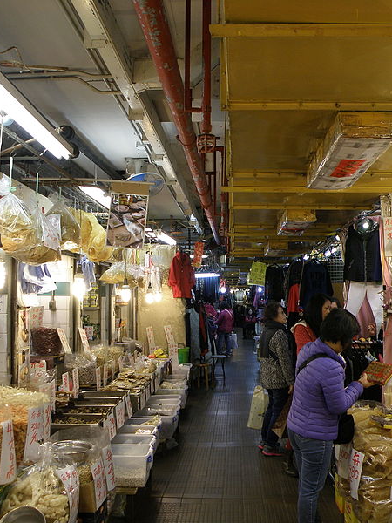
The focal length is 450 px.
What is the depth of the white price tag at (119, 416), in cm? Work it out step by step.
Endpoints: (119, 400), (121, 426)
Actual size ≈ 30.3 cm
Apparent size = √((121 − 119)² + (426 − 400)²) = 26 px
Distance = focal length × actual size ÷ apparent size = 450 × 30.3 ÷ 26 = 524.4 cm
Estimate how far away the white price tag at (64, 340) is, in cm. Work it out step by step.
Endpoints: (59, 327), (68, 354)
Actual size ≈ 40.4 cm
Apparent size = √((68 − 59)² + (354 − 327)²) = 28 px
Distance = focal length × actual size ÷ apparent size = 450 × 40.4 ÷ 28 = 649.3 cm
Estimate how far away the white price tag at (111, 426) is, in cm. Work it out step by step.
Endpoints: (112, 409), (109, 440)
Actual size ≈ 33.2 cm
Apparent size = √((112 − 109)² + (440 − 409)²) = 31 px
Distance = focal length × actual size ÷ apparent size = 450 × 33.2 ÷ 31 = 481.9 cm
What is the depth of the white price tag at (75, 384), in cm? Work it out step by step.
Endpoints: (75, 368), (76, 398)
Actual size ≈ 38.3 cm
Apparent size = √((76 − 75)² + (398 − 368)²) = 30 px
Distance = focal length × actual size ÷ apparent size = 450 × 38.3 ÷ 30 = 574.5 cm
